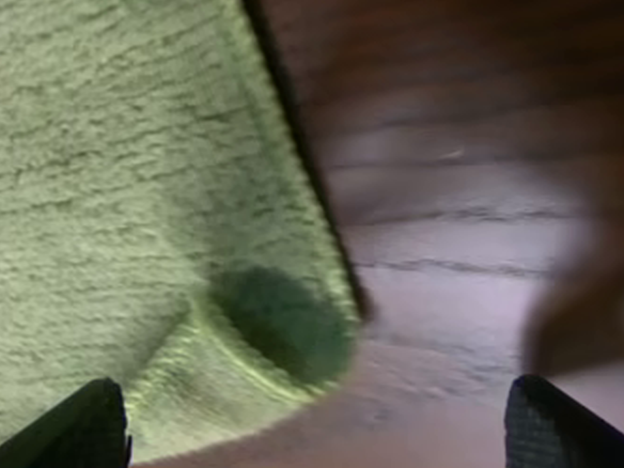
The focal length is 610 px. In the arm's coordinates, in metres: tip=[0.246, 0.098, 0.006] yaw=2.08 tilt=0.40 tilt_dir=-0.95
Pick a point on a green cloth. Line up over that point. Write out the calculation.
Green cloth: pixel (19, 220)
Where the gripper would land: (350, 346)
Error right in the picture ≈ -0.077 m
Error up in the picture ≈ 0.011 m
Picture right, in the arm's axes = (cos(yaw), sin(yaw)) = (cos(2.08), sin(2.08)) = (-0.487, 0.873)
Picture up, in the arm's axes = (-sin(yaw), cos(yaw)) = (-0.873, -0.487)
Move = error right × picture right + error up × picture up = -0.077 × (-0.487, 0.873) + 0.011 × (-0.873, -0.487) = (0.028, -0.073) m
New position = tip + move = (0.246, 0.098) + (0.028, -0.073) = (0.274, 0.025) m
Distance to move = √(0.028² + (-0.073)²) = 0.078 m
Lined up before the move (within 0.02 m)? 0.078 ≥ 0.02, so no
